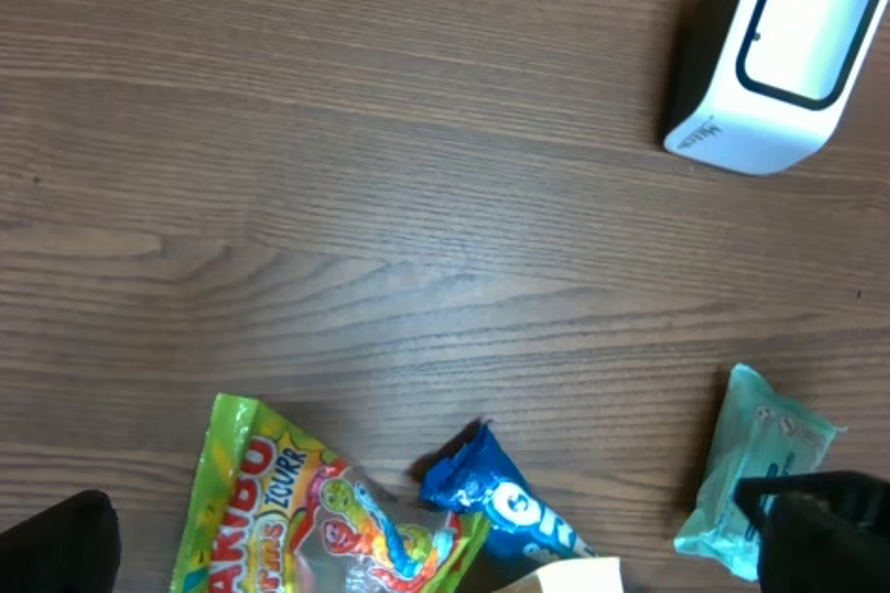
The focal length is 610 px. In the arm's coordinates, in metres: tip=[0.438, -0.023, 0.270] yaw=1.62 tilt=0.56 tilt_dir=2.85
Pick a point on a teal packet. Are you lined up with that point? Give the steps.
Teal packet: at (772, 440)
Going straight down, the gripper lands at: (332, 395)
Error right in the picture ≈ 0.271 m
Error up in the picture ≈ -0.026 m
Picture right, in the arm's axes = (cos(yaw), sin(yaw)) = (cos(1.62), sin(1.62)) = (-0.049, 0.999)
Picture up, in the arm's axes = (-sin(yaw), cos(yaw)) = (-0.999, -0.049)
Move = error right * picture right + error up * picture up = 0.271 * (-0.049, 0.999) + (-0.026) * (-0.999, -0.049) = (0.013, 0.272) m
New position = tip + move = (0.438, -0.023) + (0.013, 0.272) = (0.451, 0.249) m
Length of the move = sqrt(0.013^2 + 0.272^2) = 0.272 m
Lined up (within 0.02 m)? 0.272 >= 0.02, so no
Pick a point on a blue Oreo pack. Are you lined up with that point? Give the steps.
Blue Oreo pack: at (475, 481)
Going straight down, the gripper lands at: (332, 395)
Error right in the picture ≈ 0.081 m
Error up in the picture ≈ -0.047 m
Picture right, in the arm's axes = (cos(yaw), sin(yaw)) = (cos(1.62), sin(1.62)) = (-0.049, 0.999)
Picture up, in the arm's axes = (-sin(yaw), cos(yaw)) = (-0.999, -0.049)
Move = error right * picture right + error up * picture up = 0.081 * (-0.049, 0.999) + (-0.047) * (-0.999, -0.049) = (0.043, 0.083) m
New position = tip + move = (0.438, -0.023) + (0.043, 0.083) = (0.481, 0.060) m
Length of the move = sqrt(0.043^2 + 0.083^2) = 0.093 m
Lined up (within 0.02 m)? 0.093 >= 0.02, so no
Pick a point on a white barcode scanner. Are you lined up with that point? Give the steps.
White barcode scanner: at (780, 30)
Going straight down, the gripper lands at: (332, 395)
Error right in the picture ≈ 0.247 m
Error up in the picture ≈ 0.214 m
Picture right, in the arm's axes = (cos(yaw), sin(yaw)) = (cos(1.62), sin(1.62)) = (-0.049, 0.999)
Picture up, in the arm's axes = (-sin(yaw), cos(yaw)) = (-0.999, -0.049)
Move = error right * picture right + error up * picture up = 0.247 * (-0.049, 0.999) + 0.214 * (-0.999, -0.049) = (-0.226, 0.236) m
New position = tip + move = (0.438, -0.023) + (-0.226, 0.236) = (0.212, 0.213) m
Length of the move = sqrt((-0.226)^2 + 0.236^2) = 0.327 m
Lined up (within 0.02 m)? 0.327 >= 0.02, so no
